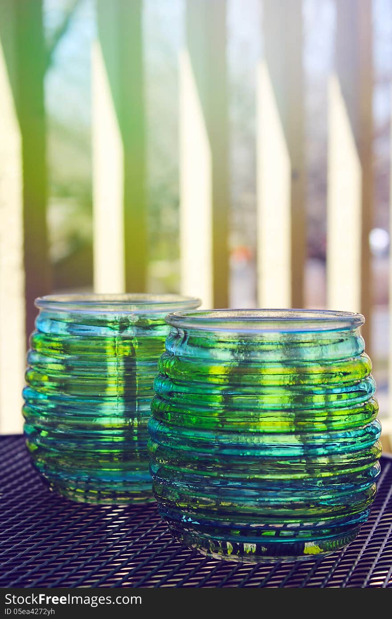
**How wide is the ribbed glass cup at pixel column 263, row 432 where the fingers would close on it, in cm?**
8.8 cm

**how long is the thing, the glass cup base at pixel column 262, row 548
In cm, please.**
6.8 cm

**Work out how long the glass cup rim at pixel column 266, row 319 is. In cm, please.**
7.9 cm

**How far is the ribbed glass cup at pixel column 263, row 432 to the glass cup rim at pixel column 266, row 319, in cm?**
5.9 cm

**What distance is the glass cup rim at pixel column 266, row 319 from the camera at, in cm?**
44.0 cm

